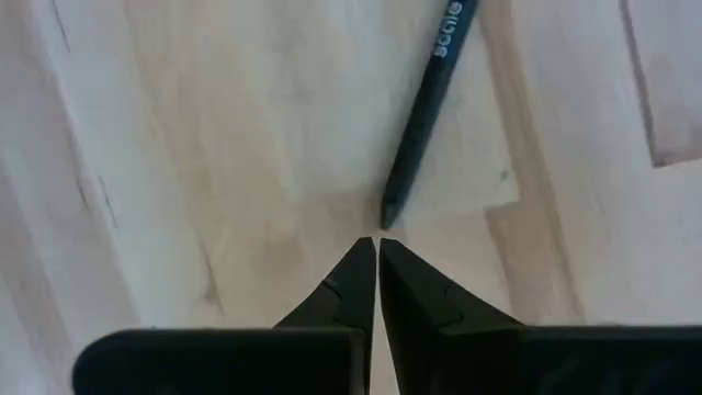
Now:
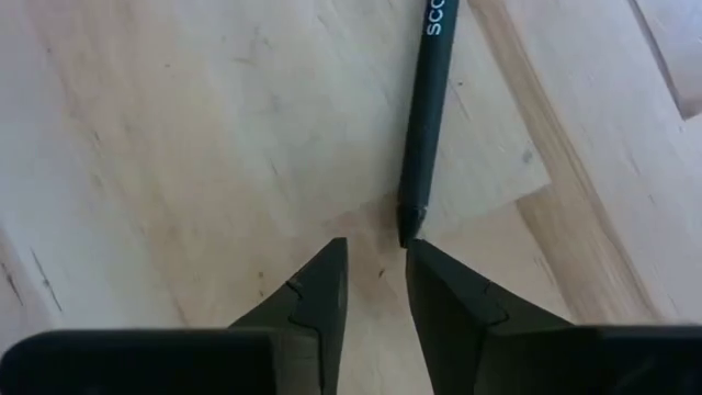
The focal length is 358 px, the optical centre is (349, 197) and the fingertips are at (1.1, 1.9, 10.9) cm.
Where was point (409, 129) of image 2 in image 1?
[406, 131]
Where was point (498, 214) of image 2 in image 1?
[467, 216]
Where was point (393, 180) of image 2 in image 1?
[385, 169]
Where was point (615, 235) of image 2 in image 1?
[566, 254]
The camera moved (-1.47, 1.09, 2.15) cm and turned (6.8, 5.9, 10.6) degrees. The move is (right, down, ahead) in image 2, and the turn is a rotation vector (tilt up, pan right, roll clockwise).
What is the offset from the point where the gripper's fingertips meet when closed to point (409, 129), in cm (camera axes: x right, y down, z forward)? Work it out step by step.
Match in image 1: (406, 131)
Lens distortion: small
Corrected for the turn = (406, 131) rotated by (-6.8, -5.9, -10.6) degrees = (359, 169)
Disparity in x = 359 - 409 = -50 px
Pixels from centre = 359 - 349 = 10 px
Depth = (focal length * move right - pixels from centre * move ahead) / disparity = (358 * (-1.47) - 10 * 2.15) / (-50) = (-526.26 - 21.5) / (-50) = -547.76 / (-50) = 11.0 cm
Right of the camera = (x - centre x) * depth / focal length = (409 - 349) * 11.0 / 358 = 1.8 cm
Down from the camera = (y - centre y) * depth / focal length = (129 - 197) * 11.0 / 358 = -2.1 cm
From the fingertips = (right, down, depth) - fingertips = (1.8, -2.1, 11.0) - (1.1, 1.9, 10.9) = (0.7, -4.0, 0.1) cm
Between the fingers? no
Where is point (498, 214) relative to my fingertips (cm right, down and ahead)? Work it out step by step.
Match in image 1: (467, 216)
Lens distortion: small
Corrected for the turn = (467, 216) rotated by (-6.8, -5.9, -10.6) degrees = (434, 239)
Disparity in x = 434 - 498 = -64 px
Pixels from centre = 434 - 349 = 85 px
Depth = (focal length * move right - pixels from centre * move ahead) / disparity = (358 * (-1.47) - 85 * 2.15) / (-64) = (-526.26 - 182.75) / (-64) = -709.01 / (-64) = 11.1 cm
Right of the camera = (x - centre x) * depth / focal length = (498 - 349) * 11.1 / 358 = 4.6 cm
Down from the camera = (y - centre y) * depth / focal length = (214 - 197) * 11.1 / 358 = 0.5 cm
From the fingertips = (right, down, depth) - fingertips = (4.6, 0.5, 11.1) - (1.1, 1.9, 10.9) = (3.5, -1.4, 0.2) cm
Between the fingers? maybe
